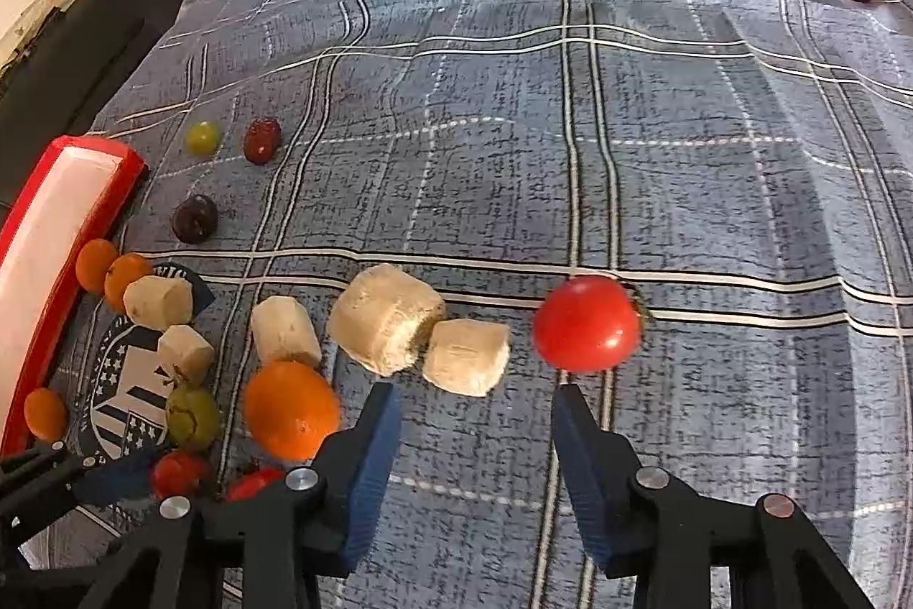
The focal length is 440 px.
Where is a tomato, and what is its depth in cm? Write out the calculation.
Position in the image: (587, 326)
Edges: (533, 323), (640, 323)
Size in pixels = 640 - 533 = 107 px
Physical size ~ 3.4 cm
Distance = focal length * physical size / size in pixels = 440 * 3.4 / 107 = 14.0 cm
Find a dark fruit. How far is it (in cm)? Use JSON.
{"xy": [196, 219], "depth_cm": 20.4}
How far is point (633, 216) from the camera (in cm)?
16.7
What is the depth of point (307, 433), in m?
0.135
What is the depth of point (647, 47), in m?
0.208
